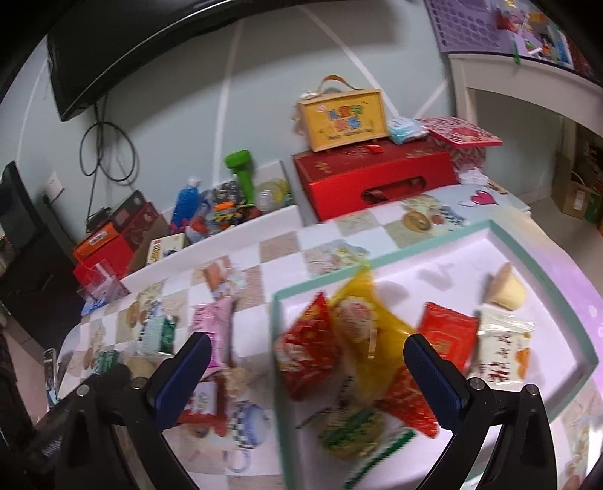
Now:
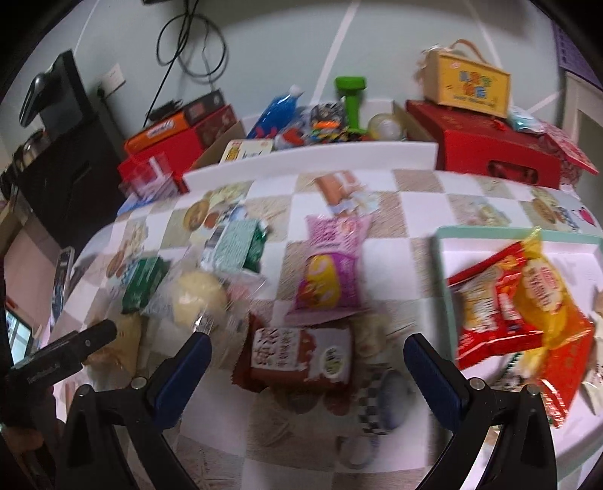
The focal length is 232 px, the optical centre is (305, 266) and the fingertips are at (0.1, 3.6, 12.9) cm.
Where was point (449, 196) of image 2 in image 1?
[304, 253]
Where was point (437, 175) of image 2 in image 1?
[298, 234]
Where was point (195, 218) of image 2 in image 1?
[132, 317]
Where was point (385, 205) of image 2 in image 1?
[250, 280]
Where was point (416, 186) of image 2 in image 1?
[276, 253]
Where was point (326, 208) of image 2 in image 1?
[210, 294]
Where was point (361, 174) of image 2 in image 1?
[236, 255]
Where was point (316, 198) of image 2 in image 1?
[203, 287]
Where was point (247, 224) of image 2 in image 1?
[158, 319]
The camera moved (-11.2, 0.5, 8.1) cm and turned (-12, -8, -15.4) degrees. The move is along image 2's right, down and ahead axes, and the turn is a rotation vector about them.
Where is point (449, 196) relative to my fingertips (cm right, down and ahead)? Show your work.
Same point in image 1: (304, 253)
Lens distortion: too large to triangulate
Depth by eye: about 22.5 cm
Right of the camera: about 16.9 cm
Down from the camera: about -8.1 cm
Offset = (right, down, depth) - fingertips = (16.9, -8.1, 22.5) - (0.1, 3.6, 12.9) = (16.8, -11.7, 9.6) cm
Between the fingers? no
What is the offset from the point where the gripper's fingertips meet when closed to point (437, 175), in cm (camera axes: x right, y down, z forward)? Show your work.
Same point in image 1: (298, 234)
Lens distortion: too large to triangulate
Depth by eye: about 24.9 cm
Right of the camera: about 17.2 cm
Down from the camera: about -11.9 cm
Offset = (right, down, depth) - fingertips = (17.2, -11.9, 24.9) - (0.1, 3.6, 12.9) = (17.1, -15.5, 12.0) cm
Between the fingers? no
